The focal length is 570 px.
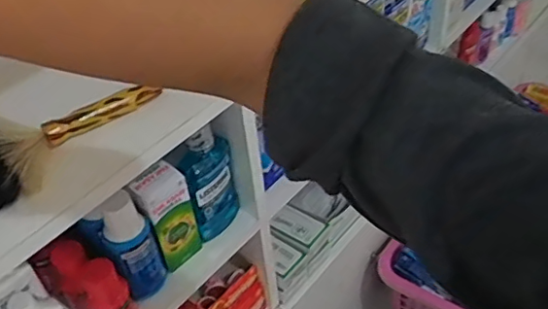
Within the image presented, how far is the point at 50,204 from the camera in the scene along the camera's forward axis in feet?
1.632

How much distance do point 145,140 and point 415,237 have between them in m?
0.343

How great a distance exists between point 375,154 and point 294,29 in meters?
0.061

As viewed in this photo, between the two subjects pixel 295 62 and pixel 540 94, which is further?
pixel 540 94

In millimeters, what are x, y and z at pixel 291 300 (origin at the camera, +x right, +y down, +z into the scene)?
(28, 231, 896)

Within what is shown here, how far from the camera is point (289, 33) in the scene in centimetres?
23.6

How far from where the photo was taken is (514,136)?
0.219 meters

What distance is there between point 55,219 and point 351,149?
333mm

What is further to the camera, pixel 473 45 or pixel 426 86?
pixel 473 45

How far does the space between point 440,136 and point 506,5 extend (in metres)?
1.222

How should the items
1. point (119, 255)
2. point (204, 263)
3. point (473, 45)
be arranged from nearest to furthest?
point (119, 255) < point (204, 263) < point (473, 45)

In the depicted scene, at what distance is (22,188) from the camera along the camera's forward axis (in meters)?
0.490

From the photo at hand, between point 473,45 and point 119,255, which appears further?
point 473,45

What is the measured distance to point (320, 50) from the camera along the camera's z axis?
9.16 inches

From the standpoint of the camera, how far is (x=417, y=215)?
0.794ft

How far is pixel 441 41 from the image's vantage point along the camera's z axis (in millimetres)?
1009

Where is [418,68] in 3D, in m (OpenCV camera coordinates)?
(0.060, -0.036, 0.235)

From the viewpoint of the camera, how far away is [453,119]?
0.225 m

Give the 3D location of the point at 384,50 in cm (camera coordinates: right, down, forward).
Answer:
(4.6, -4.4, 23.7)

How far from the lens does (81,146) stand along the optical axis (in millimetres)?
536

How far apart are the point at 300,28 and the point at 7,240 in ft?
1.139

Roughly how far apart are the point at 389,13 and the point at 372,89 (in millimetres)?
696

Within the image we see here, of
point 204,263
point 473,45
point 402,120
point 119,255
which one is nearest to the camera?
point 402,120
